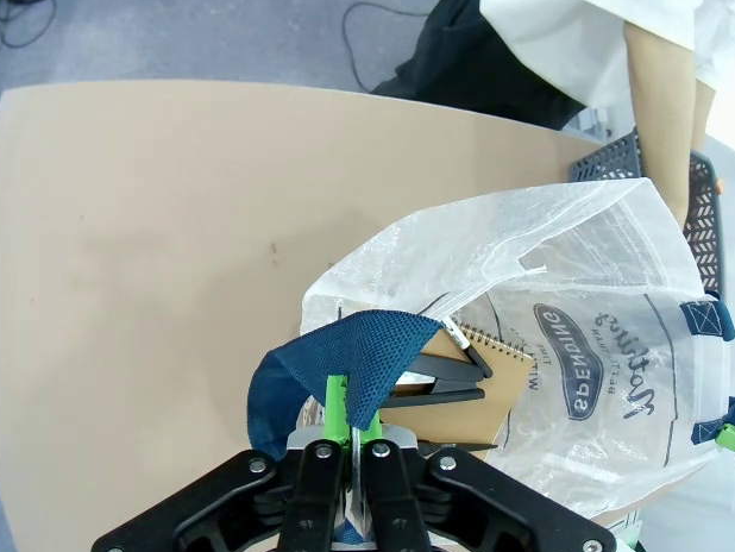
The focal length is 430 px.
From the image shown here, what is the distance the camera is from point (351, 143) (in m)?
0.421

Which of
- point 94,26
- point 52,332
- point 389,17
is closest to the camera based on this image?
point 52,332

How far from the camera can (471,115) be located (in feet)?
1.512

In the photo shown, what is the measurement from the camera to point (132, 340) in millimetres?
355

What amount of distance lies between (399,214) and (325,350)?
0.301 metres

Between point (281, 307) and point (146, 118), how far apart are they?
8.94 inches

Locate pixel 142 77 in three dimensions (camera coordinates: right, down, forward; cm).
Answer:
(-67.5, -59.6, 108.2)

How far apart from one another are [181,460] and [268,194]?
0.271m

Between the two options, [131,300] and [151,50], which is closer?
[131,300]

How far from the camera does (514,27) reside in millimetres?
473

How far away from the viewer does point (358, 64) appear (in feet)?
4.252

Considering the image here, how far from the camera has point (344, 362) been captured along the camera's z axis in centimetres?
14.6

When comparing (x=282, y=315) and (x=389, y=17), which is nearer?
(x=282, y=315)

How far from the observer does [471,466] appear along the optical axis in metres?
0.101

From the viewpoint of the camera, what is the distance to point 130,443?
349 mm

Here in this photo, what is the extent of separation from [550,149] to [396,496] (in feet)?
1.665

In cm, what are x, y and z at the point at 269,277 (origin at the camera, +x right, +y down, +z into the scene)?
(-9.1, 0.2, 39.6)

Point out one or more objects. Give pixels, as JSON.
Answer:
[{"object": "notebook", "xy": [488, 381]}]
